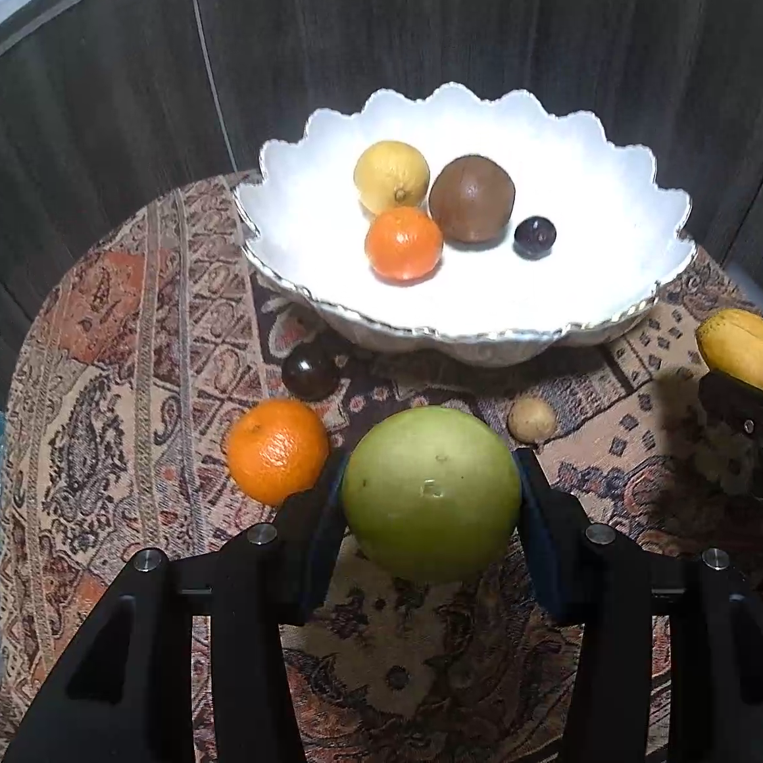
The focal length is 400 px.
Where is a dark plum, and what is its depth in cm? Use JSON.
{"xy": [534, 236], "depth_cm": 24.3}
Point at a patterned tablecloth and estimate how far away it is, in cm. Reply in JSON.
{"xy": [126, 368], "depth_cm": 21.0}
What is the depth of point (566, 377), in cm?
21.1
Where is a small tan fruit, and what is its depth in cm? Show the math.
Location: (532, 419)
Edges: (506, 420), (556, 420)
Apparent span = 556 - 506 = 50 px
Actual span ≈ 2.4 cm
Depth = focal length * actual span / apparent span = 400 * 2.4 / 50 = 19.2 cm
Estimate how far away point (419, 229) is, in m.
0.222
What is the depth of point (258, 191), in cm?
22.1
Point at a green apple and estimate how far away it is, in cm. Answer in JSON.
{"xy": [431, 492], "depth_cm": 8.5}
